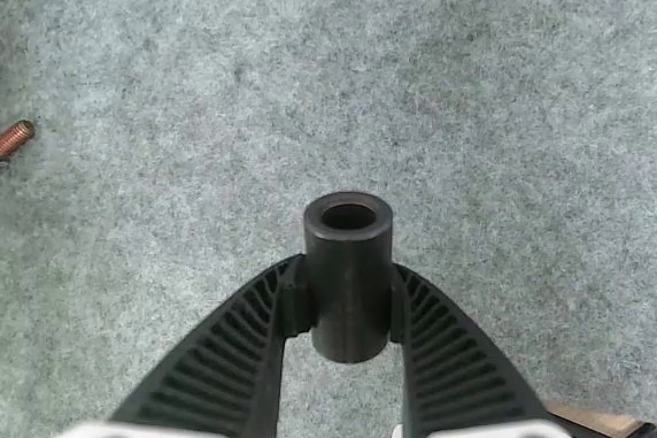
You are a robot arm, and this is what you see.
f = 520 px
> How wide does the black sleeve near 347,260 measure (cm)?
1.9 cm
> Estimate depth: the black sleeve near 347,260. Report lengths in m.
0.111 m
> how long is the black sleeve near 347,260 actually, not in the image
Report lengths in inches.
1.7 in
